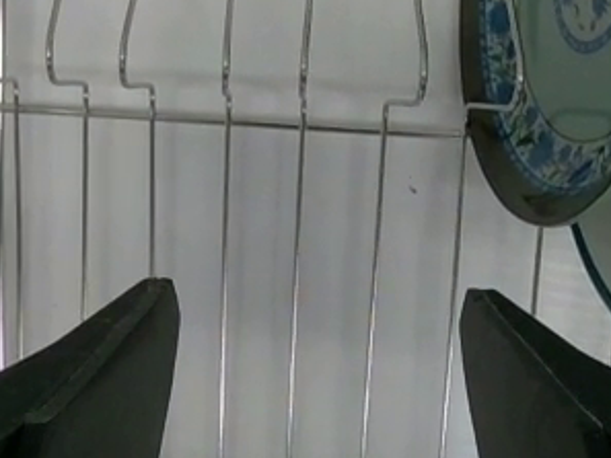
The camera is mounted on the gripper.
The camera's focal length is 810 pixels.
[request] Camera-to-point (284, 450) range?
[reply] 0.356 m
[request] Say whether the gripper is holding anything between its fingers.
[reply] No, nothing
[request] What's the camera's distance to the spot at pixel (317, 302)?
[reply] 0.341 m
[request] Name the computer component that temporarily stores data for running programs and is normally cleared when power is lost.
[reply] RAM
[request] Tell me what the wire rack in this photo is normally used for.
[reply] Holding and drying dishes
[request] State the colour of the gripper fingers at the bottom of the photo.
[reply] The gripper fingers are black.
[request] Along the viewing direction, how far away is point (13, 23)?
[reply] 0.353 m
